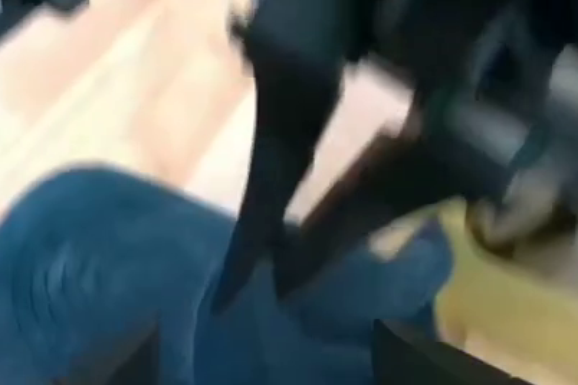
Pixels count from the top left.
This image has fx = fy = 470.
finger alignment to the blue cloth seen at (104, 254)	50 millimeters to the left, 5 millimeters up.
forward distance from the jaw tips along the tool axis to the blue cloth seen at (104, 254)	41 millimeters.
